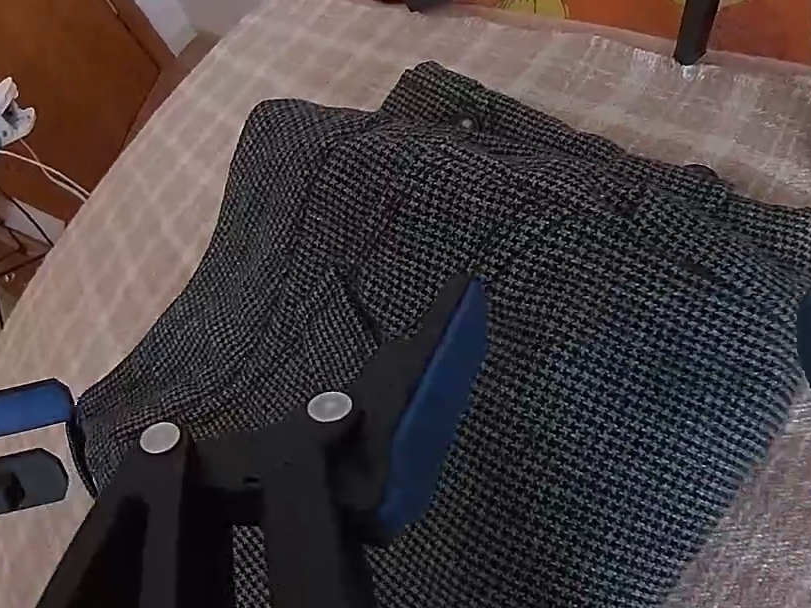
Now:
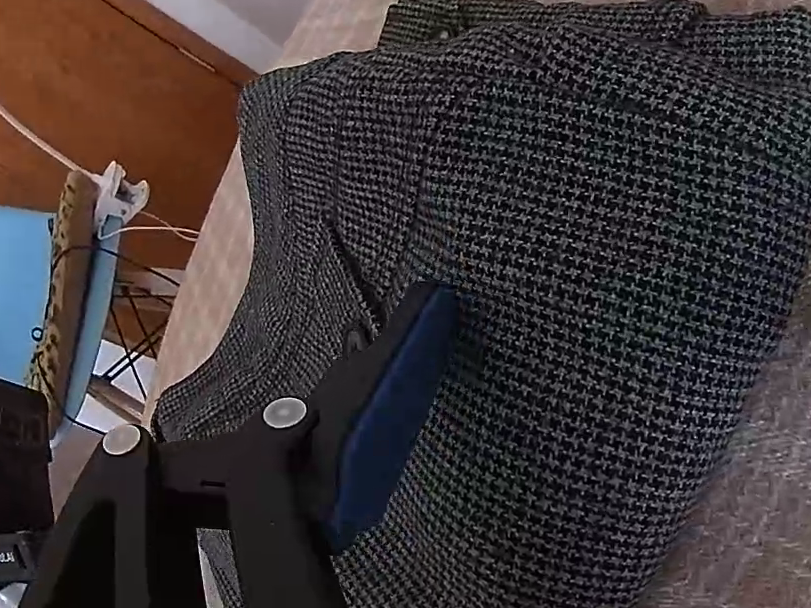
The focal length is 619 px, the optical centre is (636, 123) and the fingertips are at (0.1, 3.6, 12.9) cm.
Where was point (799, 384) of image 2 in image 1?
[761, 493]
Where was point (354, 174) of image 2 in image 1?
[401, 248]
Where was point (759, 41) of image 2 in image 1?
[781, 231]
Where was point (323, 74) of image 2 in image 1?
[375, 138]
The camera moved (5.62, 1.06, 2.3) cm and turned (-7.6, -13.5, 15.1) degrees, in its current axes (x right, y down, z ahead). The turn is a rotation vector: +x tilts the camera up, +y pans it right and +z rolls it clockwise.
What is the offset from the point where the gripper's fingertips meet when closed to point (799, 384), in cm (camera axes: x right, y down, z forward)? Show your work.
Same point in image 1: (761, 493)
Lens distortion: too large to triangulate
Estimated depth ~ 11.7 cm
Right of the camera ~ 3.4 cm
Down from the camera ~ 5.4 cm
Offset = (right, down, depth) - fingertips = (3.4, 5.4, 11.7) - (0.1, 3.6, 12.9) = (3.3, 1.8, -1.2) cm
Would closing now pinch that exact spot? maybe
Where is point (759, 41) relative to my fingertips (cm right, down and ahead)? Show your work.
Same point in image 1: (781, 231)
Lens distortion: small
Corrected for the turn = (781, 231) rotated by (7.6, 13.5, -15.1) degrees = (958, 90)
Disparity in x = 958 - 759 = 199 px
Pixels from centre = 958 - 636 = 322 px
Depth = (focal length * move right - pixels from centre * move ahead) / disparity = (619 * 5.62 - 322 * 2.3) / 199 = (3478.78 - 740.6) / 199 = 2738.18 / 199 = 13.8 cm
Right of the camera = (x - centre x) * depth / focal length = (759 - 636) * 13.8 / 619 = 2.7 cm
Down from the camera = (y - centre y) * depth / focal length = (41 - 123) * 13.8 / 619 = -1.8 cm
Offset = (right, down, depth) - fingertips = (2.7, -1.8, 13.8) - (0.1, 3.6, 12.9) = (2.6, -5.4, 0.9) cm
Would closing now pinch that exact spot? no
